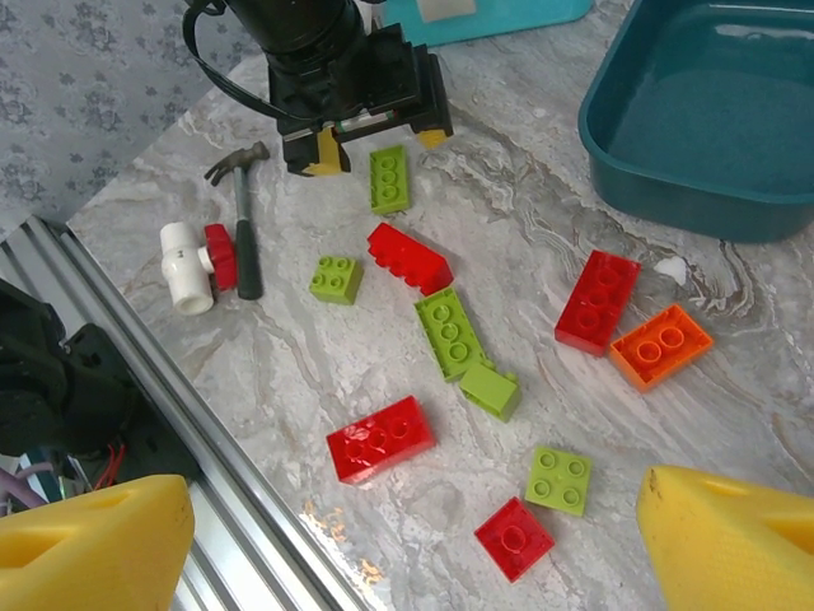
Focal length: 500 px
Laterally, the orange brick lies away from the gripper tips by 0.16m to the right.
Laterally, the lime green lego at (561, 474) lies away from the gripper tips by 0.09m to the right.
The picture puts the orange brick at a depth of 0.30m.
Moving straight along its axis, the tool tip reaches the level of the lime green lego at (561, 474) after 0.14m.
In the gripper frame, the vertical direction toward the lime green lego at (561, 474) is down.
